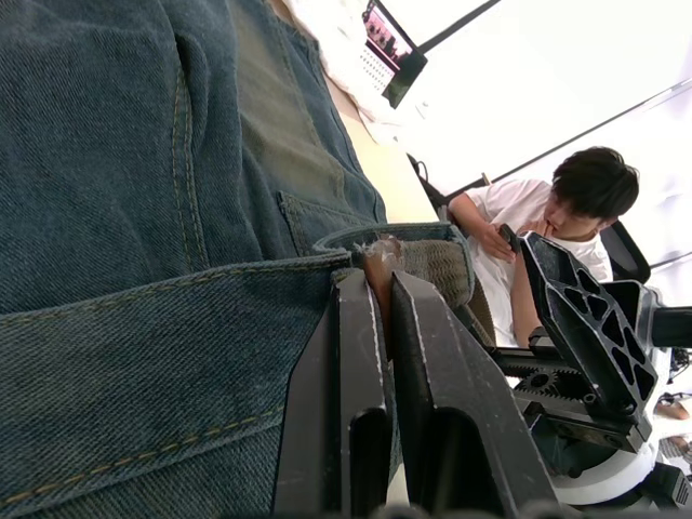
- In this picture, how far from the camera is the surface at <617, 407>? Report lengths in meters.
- Estimated at 0.148 m.
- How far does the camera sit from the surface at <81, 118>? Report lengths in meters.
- It's roughly 0.141 m from the lens.
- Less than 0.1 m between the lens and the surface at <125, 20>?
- No.
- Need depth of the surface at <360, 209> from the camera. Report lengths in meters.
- About 0.360 m from the camera.
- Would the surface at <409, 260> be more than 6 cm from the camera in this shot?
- Yes.
